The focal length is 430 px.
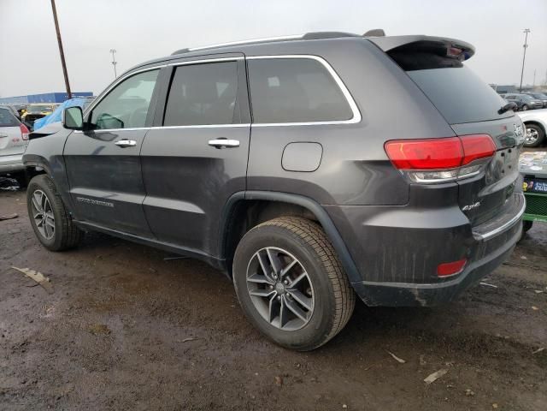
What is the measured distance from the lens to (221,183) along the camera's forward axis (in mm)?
2816

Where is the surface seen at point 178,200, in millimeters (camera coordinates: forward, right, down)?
(3154, -694, -34)

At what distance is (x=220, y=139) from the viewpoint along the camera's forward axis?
2805mm

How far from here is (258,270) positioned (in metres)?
2.83

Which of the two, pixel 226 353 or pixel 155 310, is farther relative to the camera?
pixel 155 310

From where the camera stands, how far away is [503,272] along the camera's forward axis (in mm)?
3840

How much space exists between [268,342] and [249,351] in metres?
0.16

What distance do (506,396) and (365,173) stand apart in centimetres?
140

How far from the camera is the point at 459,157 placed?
2.14 metres

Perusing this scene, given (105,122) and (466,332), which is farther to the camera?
(105,122)

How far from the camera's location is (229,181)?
9.07 ft

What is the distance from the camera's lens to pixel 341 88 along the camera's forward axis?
7.88 feet

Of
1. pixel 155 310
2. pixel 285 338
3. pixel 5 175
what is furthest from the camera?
pixel 5 175

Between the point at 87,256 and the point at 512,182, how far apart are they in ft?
12.9

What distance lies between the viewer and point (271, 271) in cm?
274

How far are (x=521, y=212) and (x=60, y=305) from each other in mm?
3466

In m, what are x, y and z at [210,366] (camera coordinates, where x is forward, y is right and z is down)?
(2.62, -0.38, 0.97)

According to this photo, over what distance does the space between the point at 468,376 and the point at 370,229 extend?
105 centimetres

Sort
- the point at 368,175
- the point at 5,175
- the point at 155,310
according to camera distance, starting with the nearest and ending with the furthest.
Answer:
the point at 368,175
the point at 155,310
the point at 5,175

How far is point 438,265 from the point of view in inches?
86.1

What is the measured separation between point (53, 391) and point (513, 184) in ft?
9.93

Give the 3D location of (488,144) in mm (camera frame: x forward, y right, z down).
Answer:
(2311, 1147, -326)
